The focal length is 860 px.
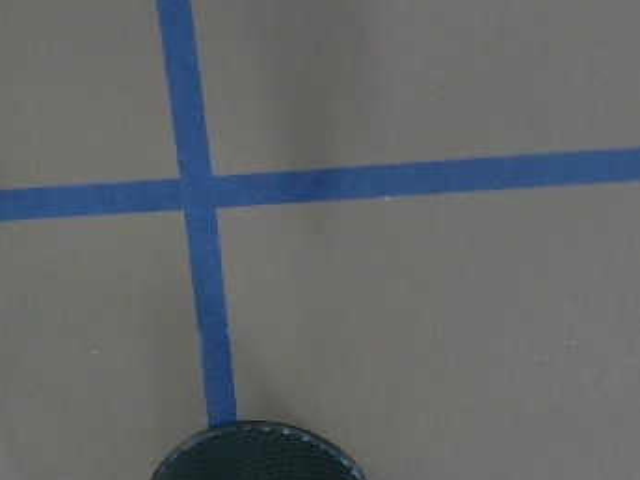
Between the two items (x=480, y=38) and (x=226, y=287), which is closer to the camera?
(x=480, y=38)

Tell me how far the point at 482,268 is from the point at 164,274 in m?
0.099

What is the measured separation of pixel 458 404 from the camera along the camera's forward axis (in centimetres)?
27.7

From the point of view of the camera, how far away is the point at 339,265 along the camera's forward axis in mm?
268

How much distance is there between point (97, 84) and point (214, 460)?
12.0cm

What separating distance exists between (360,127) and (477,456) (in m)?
0.114

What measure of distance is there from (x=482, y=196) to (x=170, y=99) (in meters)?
0.098

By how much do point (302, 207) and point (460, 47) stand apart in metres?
0.066

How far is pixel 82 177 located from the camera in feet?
0.868

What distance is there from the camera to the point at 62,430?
285mm

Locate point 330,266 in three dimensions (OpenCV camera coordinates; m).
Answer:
(0.003, 0.008, 0.268)

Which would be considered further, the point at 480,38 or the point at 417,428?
the point at 417,428

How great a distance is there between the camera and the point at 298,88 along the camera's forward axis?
0.839 feet

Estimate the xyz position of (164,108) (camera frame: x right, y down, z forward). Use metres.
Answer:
(-0.047, -0.039, 0.259)

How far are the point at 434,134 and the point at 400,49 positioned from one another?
27 millimetres

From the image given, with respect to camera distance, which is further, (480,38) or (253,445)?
(253,445)

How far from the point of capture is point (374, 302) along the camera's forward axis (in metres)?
0.270

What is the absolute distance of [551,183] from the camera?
0.259 meters

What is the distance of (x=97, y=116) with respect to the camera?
26.0 centimetres

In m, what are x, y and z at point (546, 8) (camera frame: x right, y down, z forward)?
(0.064, -0.065, 0.248)

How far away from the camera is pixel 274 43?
253 mm
